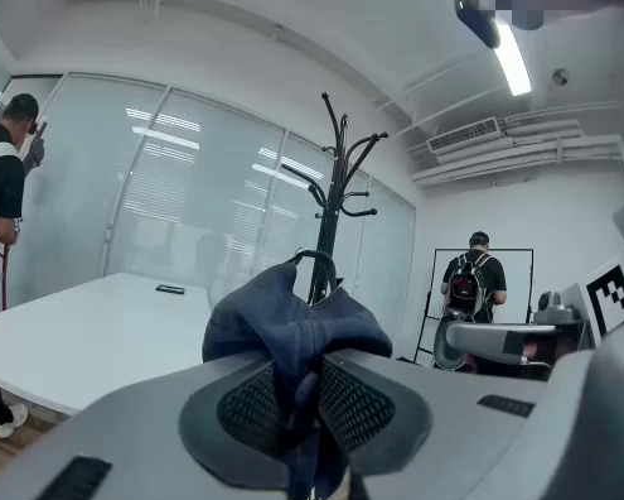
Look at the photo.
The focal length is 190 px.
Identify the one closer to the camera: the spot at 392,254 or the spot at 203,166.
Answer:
spot at 203,166
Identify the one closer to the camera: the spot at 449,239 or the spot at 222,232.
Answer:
spot at 222,232
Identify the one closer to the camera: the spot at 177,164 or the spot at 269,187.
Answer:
spot at 177,164
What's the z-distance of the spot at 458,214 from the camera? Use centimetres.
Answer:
204
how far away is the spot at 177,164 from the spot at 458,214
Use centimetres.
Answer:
290
